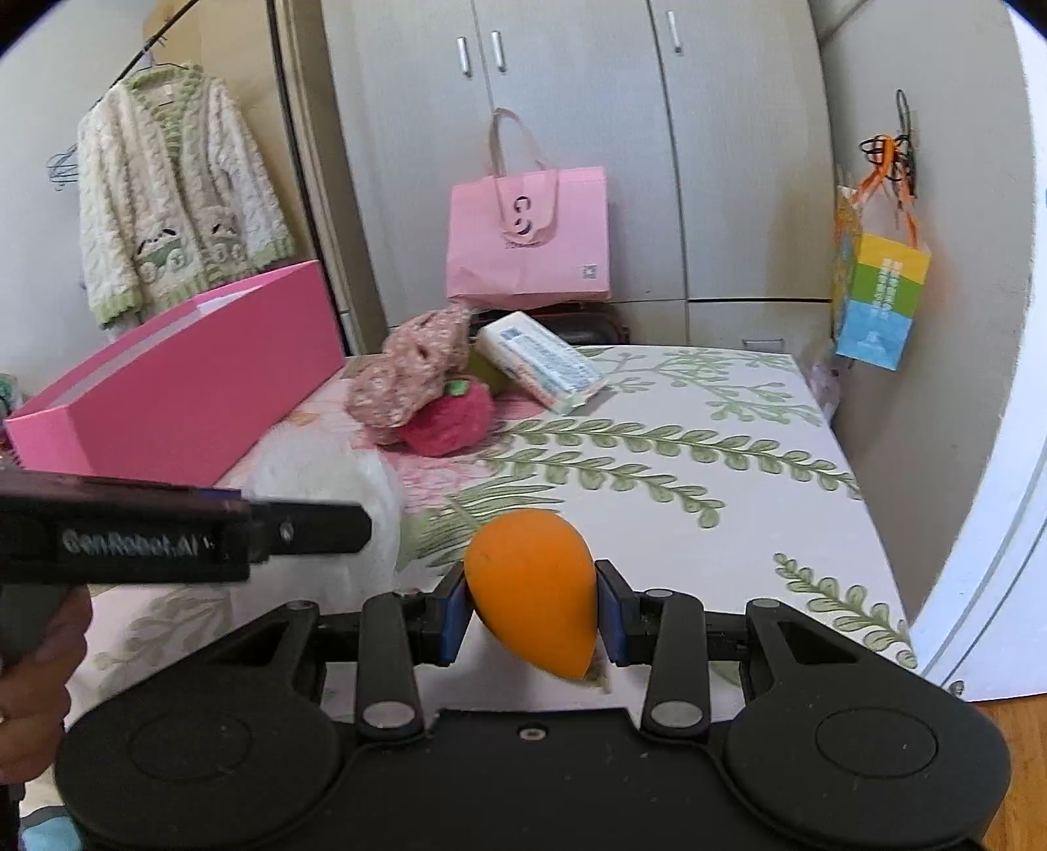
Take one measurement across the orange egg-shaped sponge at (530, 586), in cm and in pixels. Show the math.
Physical span ≈ 4.3 cm
Opposite edges: (528, 508), (533, 664)
Apparent span = √((533 - 528)² + (664 - 508)²) = 156 px
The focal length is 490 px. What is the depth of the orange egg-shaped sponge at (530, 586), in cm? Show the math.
Distance from the camera = focal length · physical span / apparent span = 490 · 4.3 / 156 = 13.5 cm
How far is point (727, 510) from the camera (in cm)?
21.3
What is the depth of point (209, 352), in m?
0.286
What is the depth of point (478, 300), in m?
0.905
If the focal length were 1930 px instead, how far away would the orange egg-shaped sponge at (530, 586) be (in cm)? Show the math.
Distance from the camera = focal length · physical span / apparent span = 1930 · 4.3 / 156 = 53.2 cm
